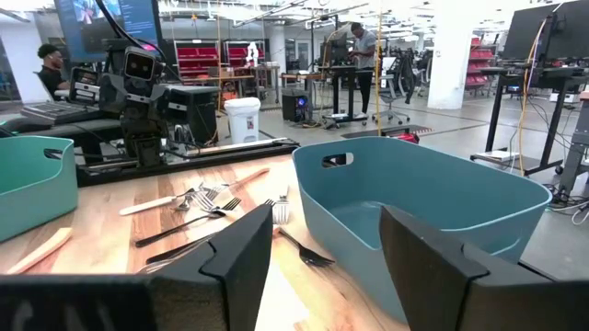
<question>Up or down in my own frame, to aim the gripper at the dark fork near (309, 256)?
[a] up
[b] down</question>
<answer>b</answer>
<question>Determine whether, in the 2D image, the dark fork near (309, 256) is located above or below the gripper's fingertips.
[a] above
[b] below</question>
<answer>b</answer>
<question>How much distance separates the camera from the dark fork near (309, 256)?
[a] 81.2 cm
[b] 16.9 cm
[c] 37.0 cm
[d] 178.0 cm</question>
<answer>c</answer>
